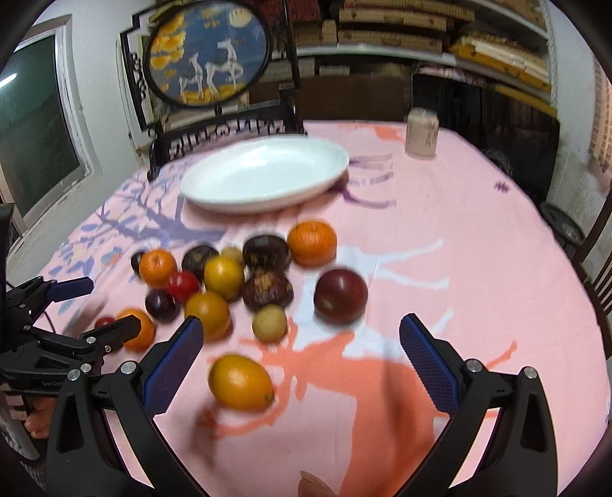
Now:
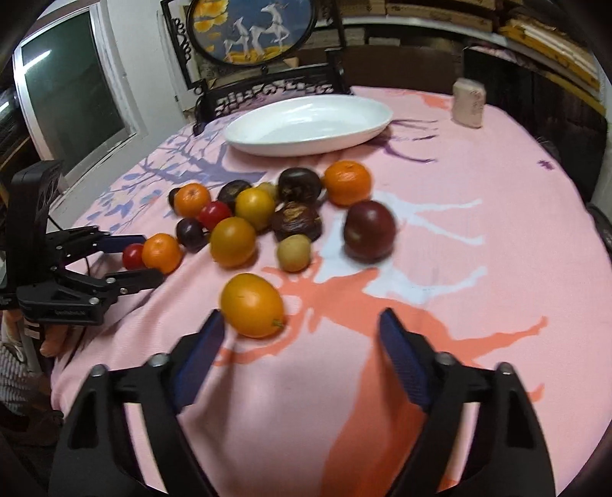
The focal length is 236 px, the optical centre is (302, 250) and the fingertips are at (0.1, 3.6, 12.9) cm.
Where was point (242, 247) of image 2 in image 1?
[218, 323]
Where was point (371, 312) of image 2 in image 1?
[352, 373]
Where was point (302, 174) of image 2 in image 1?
[268, 243]
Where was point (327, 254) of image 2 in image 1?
[302, 321]
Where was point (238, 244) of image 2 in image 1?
[213, 321]
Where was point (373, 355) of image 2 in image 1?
[362, 412]
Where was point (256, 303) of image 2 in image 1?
[245, 386]
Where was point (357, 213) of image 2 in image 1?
[328, 283]
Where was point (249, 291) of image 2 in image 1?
[236, 375]
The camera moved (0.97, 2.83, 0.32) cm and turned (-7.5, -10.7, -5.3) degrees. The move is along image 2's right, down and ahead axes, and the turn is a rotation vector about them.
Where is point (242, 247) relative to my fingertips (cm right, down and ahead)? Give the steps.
Same point in image 1: (218, 323)
Lens distortion: too large to triangulate
Estimated depth ≈ 16.4 cm
Right of the camera = (x − centre x) × depth ÷ focal length = (242 − 302) × 16.4 ÷ 236 = -4.2 cm
Down from the camera = (y − centre y) × depth ÷ focal length = (247 − 250) × 16.4 ÷ 236 = -0.2 cm
From the fingertips = (right, down, depth) − fingertips = (-4.2, -0.2, 16.4) − (0.1, 3.6, 12.9) = (-4.3, -3.8, 3.5) cm
Between the fingers? no
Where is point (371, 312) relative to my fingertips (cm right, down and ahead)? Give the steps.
Same point in image 1: (352, 373)
Lens distortion: too large to triangulate
Estimated depth ≈ 13.5 cm
Right of the camera ≈ 4.1 cm
Down from the camera ≈ 3.8 cm
From the fingertips = (right, down, depth) − fingertips = (4.1, 3.8, 13.5) − (0.1, 3.6, 12.9) = (4.0, 0.2, 0.6) cm
Between the fingers? maybe
